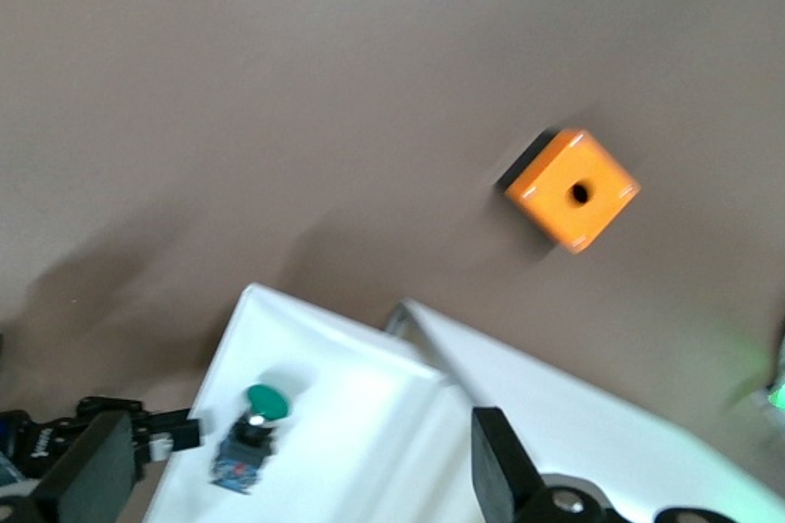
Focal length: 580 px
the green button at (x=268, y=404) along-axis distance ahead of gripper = 10.8 in
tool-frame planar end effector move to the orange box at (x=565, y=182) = Right by 8.0 in, up by 1.8 in
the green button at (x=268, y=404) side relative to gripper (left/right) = Left
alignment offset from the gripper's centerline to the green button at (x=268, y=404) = Left by 1.7 in, down by 4.9 in
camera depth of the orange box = 19.0 in
